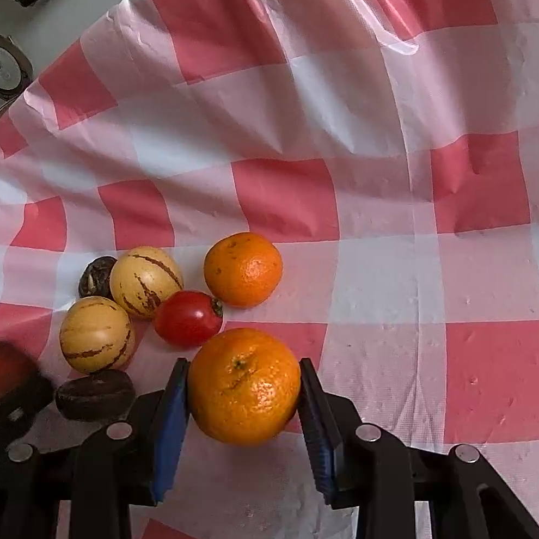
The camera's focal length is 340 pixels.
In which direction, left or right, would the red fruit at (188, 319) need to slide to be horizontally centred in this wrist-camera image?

Right.

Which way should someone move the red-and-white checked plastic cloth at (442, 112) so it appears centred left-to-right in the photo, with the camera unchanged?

Left.

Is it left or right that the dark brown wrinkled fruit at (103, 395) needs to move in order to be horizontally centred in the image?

Right.

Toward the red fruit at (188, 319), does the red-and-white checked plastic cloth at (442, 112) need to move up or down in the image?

Down.

